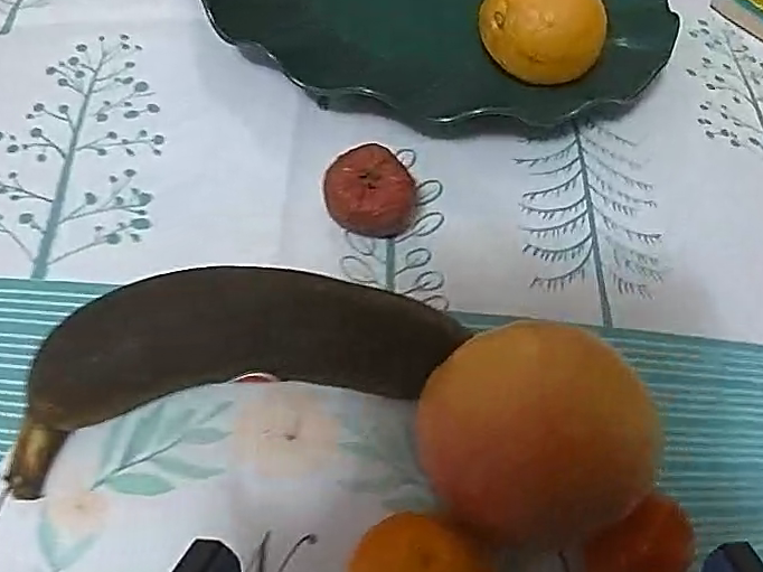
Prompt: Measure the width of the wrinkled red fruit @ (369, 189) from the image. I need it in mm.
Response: 30 millimeters

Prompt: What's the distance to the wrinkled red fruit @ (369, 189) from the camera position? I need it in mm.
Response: 221 millimeters

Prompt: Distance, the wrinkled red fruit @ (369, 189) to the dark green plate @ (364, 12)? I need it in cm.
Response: 12.0 centimeters

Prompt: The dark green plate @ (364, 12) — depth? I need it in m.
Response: 0.281 meters

